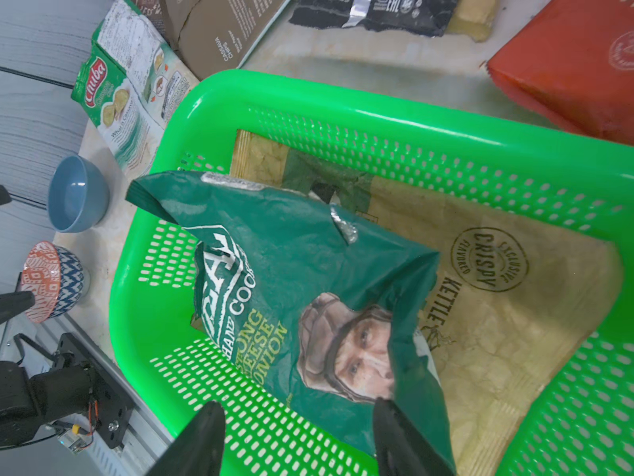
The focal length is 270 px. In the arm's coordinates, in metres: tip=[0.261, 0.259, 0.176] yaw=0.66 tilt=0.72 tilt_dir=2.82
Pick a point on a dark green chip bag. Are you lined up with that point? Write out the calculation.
Dark green chip bag: at (295, 288)
Spot straight below the gripper: (355, 358)
Gap right in the image ~ -0.039 m
Gap up in the image ~ 0.038 m
Image right, in the arm's axes = (cos(yaw), sin(yaw)) = (cos(0.66), sin(0.66)) = (0.790, 0.613)
Image up, in the arm's axes = (-sin(yaw), cos(yaw)) = (-0.613, 0.790)
Move = gap right * image right + gap up * image up = -0.039 * (0.790, 0.613) + 0.038 * (-0.613, 0.790) = (-0.054, 0.006) m
New position = tip + move = (0.261, 0.259) + (-0.054, 0.006) = (0.207, 0.265) m
Distance to move = sqrt((-0.054)**2 + 0.006**2) = 0.054 m
Lined up (within 0.02 m)? 0.054 >= 0.02, so no
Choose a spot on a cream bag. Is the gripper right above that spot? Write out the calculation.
Cream bag: at (500, 329)
Spot straight below the gripper: (355, 358)
Gap right in the image ~ 0.083 m
Gap up in the image ~ 0.013 m
Image right, in the arm's axes = (cos(yaw), sin(yaw)) = (cos(0.66), sin(0.66)) = (0.790, 0.613)
Image up, in the arm's axes = (-sin(yaw), cos(yaw)) = (-0.613, 0.790)
Move = gap right * image right + gap up * image up = 0.083 * (0.790, 0.613) + 0.013 * (-0.613, 0.790) = (0.058, 0.061) m
New position = tip + move = (0.261, 0.259) + (0.058, 0.061) = (0.319, 0.320) m
Distance to move = sqrt(0.058**2 + 0.061**2) = 0.084 m
Lined up (within 0.02 m)? 0.084 >= 0.02, so no
